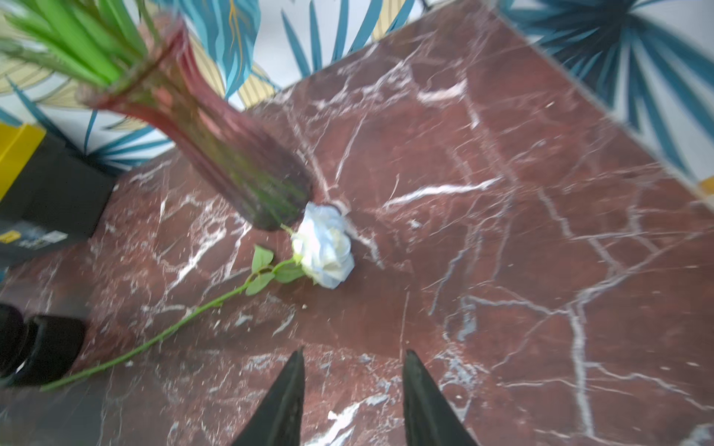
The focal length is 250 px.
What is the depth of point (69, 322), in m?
0.39
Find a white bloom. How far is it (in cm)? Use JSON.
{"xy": [321, 240], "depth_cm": 24.6}
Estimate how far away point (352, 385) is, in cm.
23.8
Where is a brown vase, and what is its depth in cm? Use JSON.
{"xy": [239, 158], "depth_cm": 25.5}
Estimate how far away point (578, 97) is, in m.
0.29
